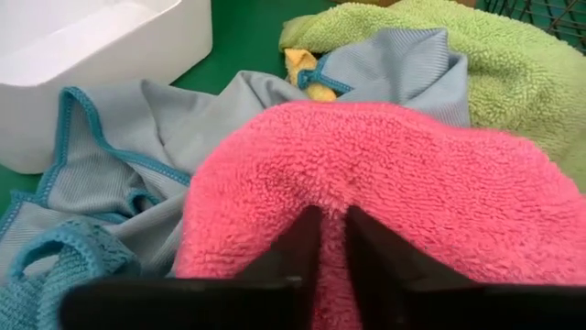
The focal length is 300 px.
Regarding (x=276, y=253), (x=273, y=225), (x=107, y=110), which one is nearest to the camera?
(x=276, y=253)

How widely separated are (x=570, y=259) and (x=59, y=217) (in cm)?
22.3

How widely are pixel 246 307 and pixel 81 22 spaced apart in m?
0.33

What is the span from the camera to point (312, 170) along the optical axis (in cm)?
9.3

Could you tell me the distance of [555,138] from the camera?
0.16 metres

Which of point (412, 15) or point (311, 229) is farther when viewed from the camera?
point (412, 15)

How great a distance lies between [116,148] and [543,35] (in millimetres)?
266

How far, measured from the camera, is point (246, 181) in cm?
9.4

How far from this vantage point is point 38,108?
6.12 inches

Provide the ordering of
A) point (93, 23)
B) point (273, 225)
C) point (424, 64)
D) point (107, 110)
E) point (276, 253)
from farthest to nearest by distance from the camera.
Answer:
point (93, 23), point (107, 110), point (424, 64), point (273, 225), point (276, 253)

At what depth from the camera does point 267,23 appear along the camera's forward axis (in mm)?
294

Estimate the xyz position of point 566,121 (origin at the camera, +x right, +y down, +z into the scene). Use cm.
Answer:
(14.6, -2.5, 15.9)

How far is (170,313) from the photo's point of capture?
0.04 meters

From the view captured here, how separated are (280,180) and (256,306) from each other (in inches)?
2.38

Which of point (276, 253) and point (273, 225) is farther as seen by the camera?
point (273, 225)

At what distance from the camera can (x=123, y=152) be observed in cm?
17.5

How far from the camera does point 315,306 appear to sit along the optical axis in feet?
0.30

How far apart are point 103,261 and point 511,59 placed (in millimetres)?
204

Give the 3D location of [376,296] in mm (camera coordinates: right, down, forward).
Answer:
(19, 30, 70)

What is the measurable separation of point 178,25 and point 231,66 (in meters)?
0.06

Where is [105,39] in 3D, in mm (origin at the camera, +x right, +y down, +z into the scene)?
(-165, -111, 255)

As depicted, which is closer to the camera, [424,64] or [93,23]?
[424,64]

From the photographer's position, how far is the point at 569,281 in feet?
0.29
